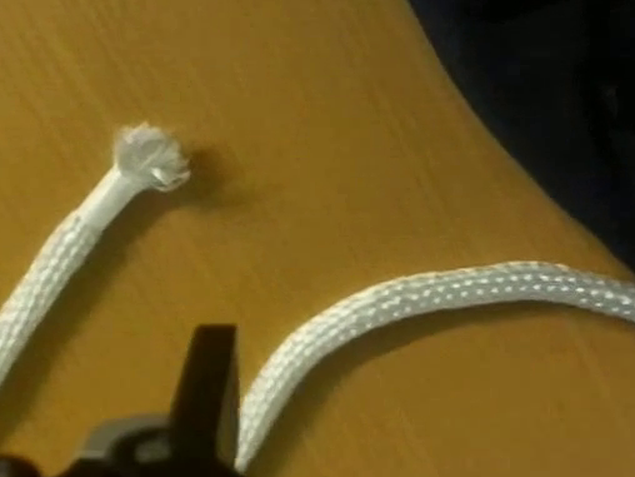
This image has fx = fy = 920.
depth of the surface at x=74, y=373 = 320 mm.
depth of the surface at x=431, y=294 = 319 mm.
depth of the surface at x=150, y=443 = 115 mm.
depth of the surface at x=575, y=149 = 300 mm.
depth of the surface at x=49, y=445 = 323 mm.
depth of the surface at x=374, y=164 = 318 mm.
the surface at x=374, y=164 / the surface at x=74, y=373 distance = 128 mm.
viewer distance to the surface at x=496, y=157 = 320 mm.
